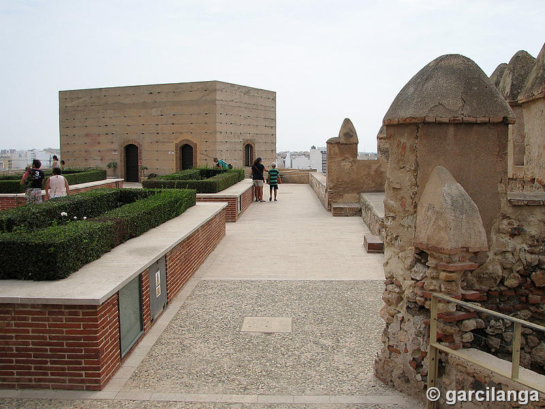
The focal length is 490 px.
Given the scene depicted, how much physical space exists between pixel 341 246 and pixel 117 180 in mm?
15754

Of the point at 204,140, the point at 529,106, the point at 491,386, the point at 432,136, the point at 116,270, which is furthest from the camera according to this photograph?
the point at 204,140

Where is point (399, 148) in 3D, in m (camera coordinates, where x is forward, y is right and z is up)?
(4.48, 1.16, 0.51)

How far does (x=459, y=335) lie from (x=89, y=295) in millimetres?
3264

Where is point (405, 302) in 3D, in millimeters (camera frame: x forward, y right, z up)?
(4422, 1197, -883)

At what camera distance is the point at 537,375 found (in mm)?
3521

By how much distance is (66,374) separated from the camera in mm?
4523

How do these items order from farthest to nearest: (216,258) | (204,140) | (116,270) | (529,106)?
(204,140) → (216,258) → (529,106) → (116,270)

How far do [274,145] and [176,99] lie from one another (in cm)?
763

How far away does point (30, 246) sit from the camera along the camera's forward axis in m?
4.99

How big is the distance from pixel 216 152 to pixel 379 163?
14506 mm

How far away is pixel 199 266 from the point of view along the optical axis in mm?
9289

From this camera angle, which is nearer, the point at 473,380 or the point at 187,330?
the point at 473,380

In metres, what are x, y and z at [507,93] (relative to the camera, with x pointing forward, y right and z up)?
(8.94, 4.30, 2.03)

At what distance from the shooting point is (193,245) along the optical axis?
342 inches

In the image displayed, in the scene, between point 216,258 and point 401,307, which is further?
point 216,258

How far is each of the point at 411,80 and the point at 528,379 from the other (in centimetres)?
276

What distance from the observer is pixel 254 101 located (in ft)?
104

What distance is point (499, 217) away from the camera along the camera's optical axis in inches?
176

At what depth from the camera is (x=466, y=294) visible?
13.6 ft

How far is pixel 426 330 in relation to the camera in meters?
4.21

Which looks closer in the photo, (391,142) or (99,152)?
(391,142)

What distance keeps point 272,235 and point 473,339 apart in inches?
326
